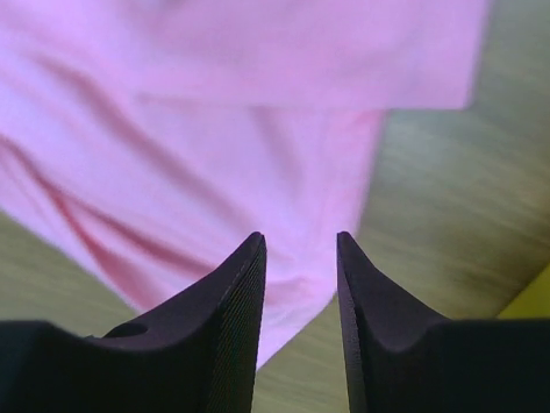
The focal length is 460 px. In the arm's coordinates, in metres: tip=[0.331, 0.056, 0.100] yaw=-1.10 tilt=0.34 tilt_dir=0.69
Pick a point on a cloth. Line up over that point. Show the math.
Cloth: pixel (172, 73)
Going straight down, the gripper lands at: (318, 136)
Error right in the image: about -0.065 m
Error up in the image: about 0.030 m
Image right, in the arm's axes = (cos(yaw), sin(yaw)) = (cos(-1.10), sin(-1.10)) = (0.454, -0.891)
Image up, in the arm's axes = (-sin(yaw), cos(yaw)) = (0.891, 0.454)
Move = error right * image right + error up * image up = -0.065 * (0.454, -0.891) + 0.030 * (0.891, 0.454) = (-0.003, 0.072) m
New position = tip + move = (0.331, 0.056) + (-0.003, 0.072) = (0.328, 0.128) m
Distance to move = sqrt((-0.003)^2 + 0.072^2) = 0.072 m
Already lined up (within 0.02 m)? 0.072 >= 0.02, so no
